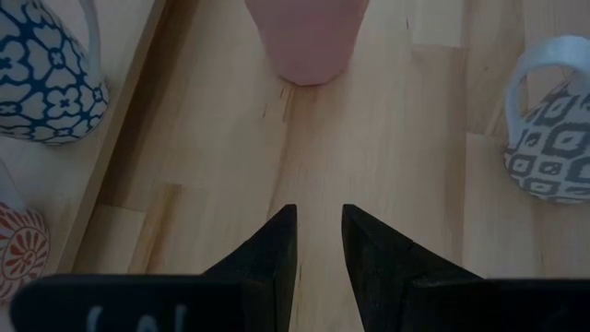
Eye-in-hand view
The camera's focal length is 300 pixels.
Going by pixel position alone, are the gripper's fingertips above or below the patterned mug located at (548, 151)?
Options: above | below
below
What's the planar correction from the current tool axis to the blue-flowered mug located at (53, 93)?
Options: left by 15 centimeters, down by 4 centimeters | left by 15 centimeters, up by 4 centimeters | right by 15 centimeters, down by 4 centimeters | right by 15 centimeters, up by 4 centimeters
left by 15 centimeters, up by 4 centimeters
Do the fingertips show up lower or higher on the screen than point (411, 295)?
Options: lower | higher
higher
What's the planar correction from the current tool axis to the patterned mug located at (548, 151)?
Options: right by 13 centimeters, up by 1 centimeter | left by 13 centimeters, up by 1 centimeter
right by 13 centimeters, up by 1 centimeter
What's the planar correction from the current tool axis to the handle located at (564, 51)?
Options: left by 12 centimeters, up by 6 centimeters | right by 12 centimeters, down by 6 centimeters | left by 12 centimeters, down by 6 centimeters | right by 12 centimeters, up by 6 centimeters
right by 12 centimeters, up by 6 centimeters
